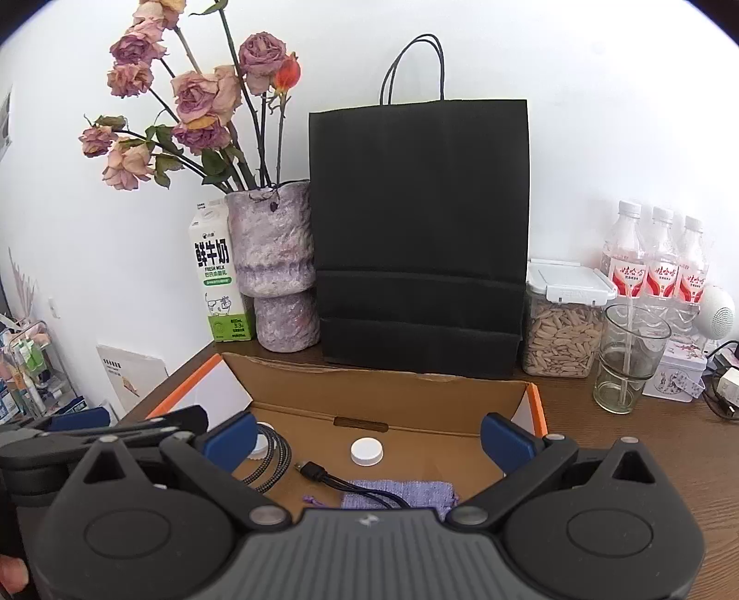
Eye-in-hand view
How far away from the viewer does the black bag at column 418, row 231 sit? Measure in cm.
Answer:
About 35.8 cm from the camera.
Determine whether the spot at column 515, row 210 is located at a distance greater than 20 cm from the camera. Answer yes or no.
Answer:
Yes
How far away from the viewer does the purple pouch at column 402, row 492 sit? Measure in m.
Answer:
0.251 m.
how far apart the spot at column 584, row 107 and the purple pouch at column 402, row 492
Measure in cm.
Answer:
approx 49.1 cm
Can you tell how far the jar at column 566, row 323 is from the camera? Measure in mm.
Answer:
Its depth is about 349 mm.
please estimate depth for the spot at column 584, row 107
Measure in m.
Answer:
It's roughly 0.307 m from the lens.
